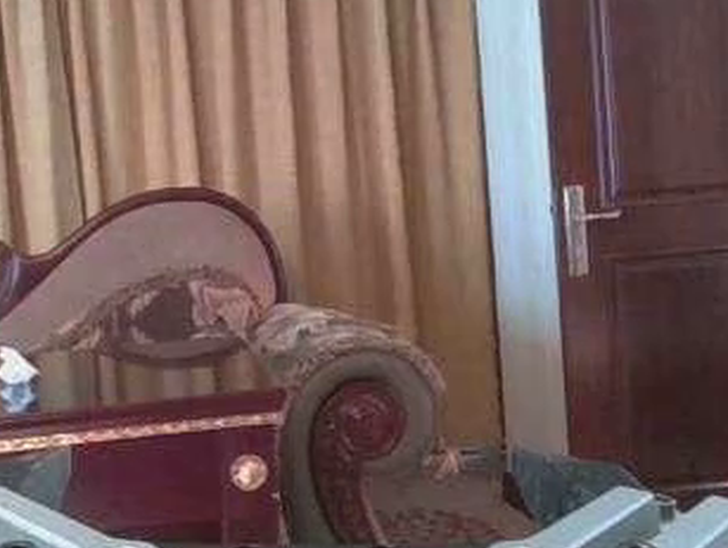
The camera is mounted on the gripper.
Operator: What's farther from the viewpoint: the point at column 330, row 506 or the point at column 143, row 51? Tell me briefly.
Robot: the point at column 143, row 51
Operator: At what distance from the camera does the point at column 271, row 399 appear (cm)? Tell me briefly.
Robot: Close to 109cm.
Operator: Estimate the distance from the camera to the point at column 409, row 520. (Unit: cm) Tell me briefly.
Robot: 297cm, roughly.
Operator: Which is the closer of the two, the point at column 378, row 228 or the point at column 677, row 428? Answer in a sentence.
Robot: The point at column 677, row 428 is closer.
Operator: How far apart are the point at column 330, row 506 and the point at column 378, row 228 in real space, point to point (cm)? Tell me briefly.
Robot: Straight line: 162cm.
